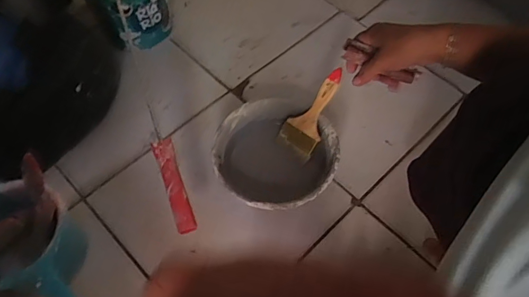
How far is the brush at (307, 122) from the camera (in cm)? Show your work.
Opposite edges: (341, 67), (293, 148)
Real size across the line of sight ≈ 16.0 cm
Size in the image = √((341 - 293)² + (148 - 67)²) = 94 px
Focal length ≈ 420 px
Depth = focal length · real size / size in the image = 420 · 16.0 / 94 = 71.5 cm
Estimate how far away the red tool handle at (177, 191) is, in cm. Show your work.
Opposite edges: (160, 140), (189, 232)
Real size across the line of sight ≈ 14.2 cm
Size in the image = √((189 - 160)² + (232 - 140)²) = 96 px
Depth = focal length · real size / size in the image = 420 · 14.2 / 96 = 62.1 cm
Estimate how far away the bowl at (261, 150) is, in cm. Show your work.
Opposite edges: (211, 151), (340, 151)
Real size across the line of sight ≈ 21.9 cm
Size in the image = 340 - 211 = 129 px
Depth = focal length · real size / size in the image = 420 · 21.9 / 129 = 71.3 cm
